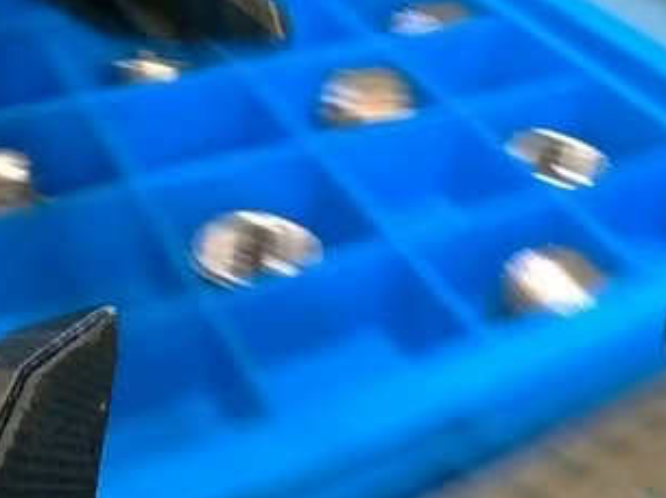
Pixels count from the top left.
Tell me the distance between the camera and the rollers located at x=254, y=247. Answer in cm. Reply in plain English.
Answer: Seen from the camera, the rollers located at x=254, y=247 lie at a depth of 23.2 cm.
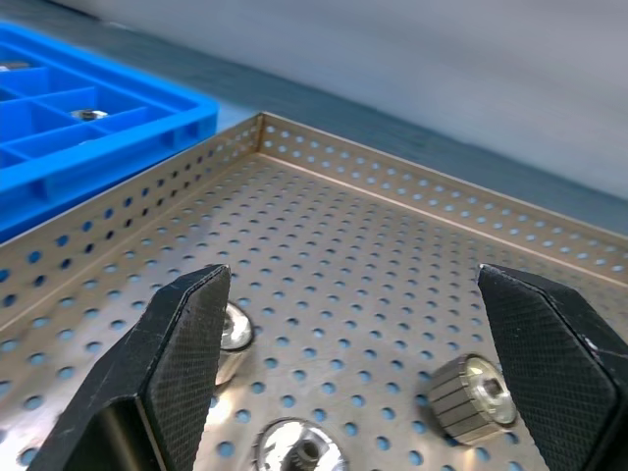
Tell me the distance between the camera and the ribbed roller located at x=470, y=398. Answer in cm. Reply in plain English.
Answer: Seen from the camera, the ribbed roller located at x=470, y=398 lies at a depth of 15.9 cm.
